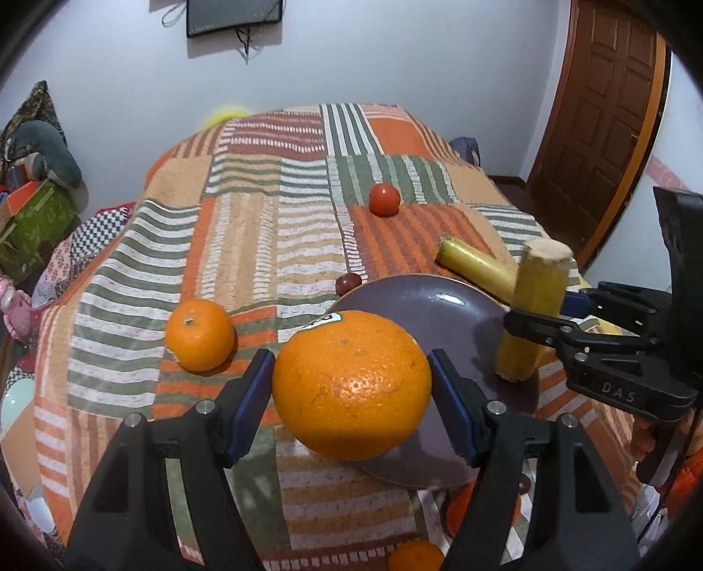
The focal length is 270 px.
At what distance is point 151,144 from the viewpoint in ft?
2.891

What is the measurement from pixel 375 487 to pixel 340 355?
125 mm

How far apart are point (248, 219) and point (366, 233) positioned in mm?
152

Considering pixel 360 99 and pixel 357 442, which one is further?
pixel 360 99

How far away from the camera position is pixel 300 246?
0.988 feet

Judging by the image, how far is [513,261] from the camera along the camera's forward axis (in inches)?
12.33

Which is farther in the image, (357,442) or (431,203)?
(431,203)

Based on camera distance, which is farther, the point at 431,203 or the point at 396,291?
the point at 431,203

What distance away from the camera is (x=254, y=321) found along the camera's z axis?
23.3 centimetres

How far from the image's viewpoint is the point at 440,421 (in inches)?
7.01

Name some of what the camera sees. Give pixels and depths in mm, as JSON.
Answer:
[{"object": "large orange", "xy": [351, 387], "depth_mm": 85}, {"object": "red tomato", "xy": [383, 200], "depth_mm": 361}, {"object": "small dark red fruit", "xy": [349, 283], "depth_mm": 257}, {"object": "small orange", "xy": [200, 333], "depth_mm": 187}, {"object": "striped patchwork cloth", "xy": [246, 229], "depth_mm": 313}, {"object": "dark purple plate", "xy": [439, 307], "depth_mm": 248}]

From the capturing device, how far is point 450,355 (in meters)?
0.217

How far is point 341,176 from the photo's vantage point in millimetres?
421

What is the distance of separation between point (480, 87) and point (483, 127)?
0.295 m

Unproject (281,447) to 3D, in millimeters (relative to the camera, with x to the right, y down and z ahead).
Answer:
(-50, 116, 161)

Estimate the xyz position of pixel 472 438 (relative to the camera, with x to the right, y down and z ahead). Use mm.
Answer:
(35, 45, 64)

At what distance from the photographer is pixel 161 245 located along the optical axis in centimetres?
28.0

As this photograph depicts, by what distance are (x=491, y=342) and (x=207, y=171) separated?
45.6cm
